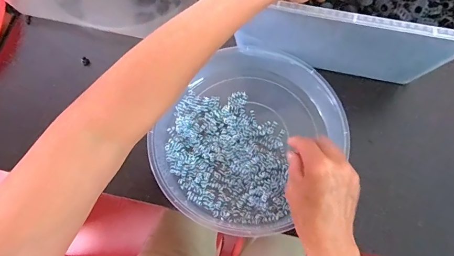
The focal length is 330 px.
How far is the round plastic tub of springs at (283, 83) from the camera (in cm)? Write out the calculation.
Opposite edges: (313, 67), (189, 218)
Physical size ≈ 25.0 cm
Size in pixels = sqrt((313 - 189)^2 + (218 - 67)^2) = 195 px
Distance from the camera = focal length * physical size / size in pixels = 330 * 25.0 / 195 = 42.3 cm
